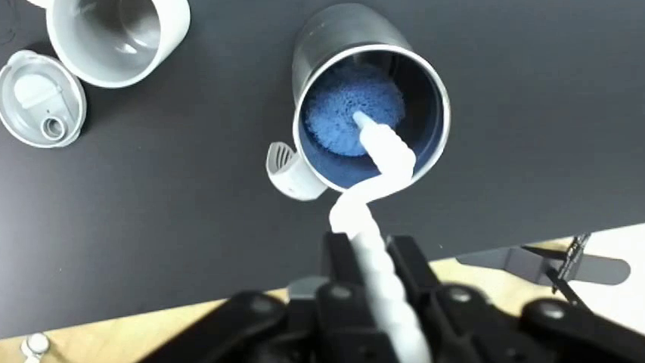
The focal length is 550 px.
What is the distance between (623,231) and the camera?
1.497m

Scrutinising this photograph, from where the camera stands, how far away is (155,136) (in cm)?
54.8

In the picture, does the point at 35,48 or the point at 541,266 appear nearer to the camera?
the point at 35,48

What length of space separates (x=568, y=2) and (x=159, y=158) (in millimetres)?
404

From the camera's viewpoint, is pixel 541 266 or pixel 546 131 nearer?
pixel 546 131

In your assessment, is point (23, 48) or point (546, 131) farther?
point (546, 131)

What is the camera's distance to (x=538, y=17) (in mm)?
520

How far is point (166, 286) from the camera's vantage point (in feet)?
2.011

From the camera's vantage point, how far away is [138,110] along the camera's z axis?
21.16 inches

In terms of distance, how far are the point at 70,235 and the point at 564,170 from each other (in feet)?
1.704

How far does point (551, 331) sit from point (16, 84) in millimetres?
532

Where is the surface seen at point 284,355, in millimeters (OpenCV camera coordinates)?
(-8, 38, 118)

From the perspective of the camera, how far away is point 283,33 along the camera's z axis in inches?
20.32

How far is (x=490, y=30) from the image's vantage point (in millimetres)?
523

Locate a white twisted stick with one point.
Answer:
[389,150]

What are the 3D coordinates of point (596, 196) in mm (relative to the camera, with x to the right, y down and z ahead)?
(273, 16, 587)

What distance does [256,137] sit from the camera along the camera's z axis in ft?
1.812

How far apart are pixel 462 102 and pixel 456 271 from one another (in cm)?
105.4

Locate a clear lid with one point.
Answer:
[40, 98]
